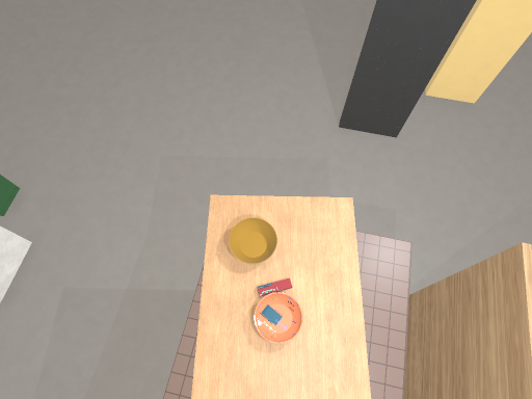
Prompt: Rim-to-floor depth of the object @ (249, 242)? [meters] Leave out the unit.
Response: 0.035

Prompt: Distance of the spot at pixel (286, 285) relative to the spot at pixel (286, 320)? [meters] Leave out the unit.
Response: 0.081

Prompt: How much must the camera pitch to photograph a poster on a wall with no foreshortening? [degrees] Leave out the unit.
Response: 65

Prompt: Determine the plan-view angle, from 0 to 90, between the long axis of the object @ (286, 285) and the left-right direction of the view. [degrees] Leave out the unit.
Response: 15

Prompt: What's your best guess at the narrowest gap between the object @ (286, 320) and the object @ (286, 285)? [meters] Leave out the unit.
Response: 0.012

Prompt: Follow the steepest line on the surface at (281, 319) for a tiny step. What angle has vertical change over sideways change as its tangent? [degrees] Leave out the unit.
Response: 0

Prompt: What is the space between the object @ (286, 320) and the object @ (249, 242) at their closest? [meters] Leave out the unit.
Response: 0.076

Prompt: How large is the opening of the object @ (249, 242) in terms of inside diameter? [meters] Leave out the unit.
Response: 0.119

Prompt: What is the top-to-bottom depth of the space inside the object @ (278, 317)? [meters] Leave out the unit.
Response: 0.024

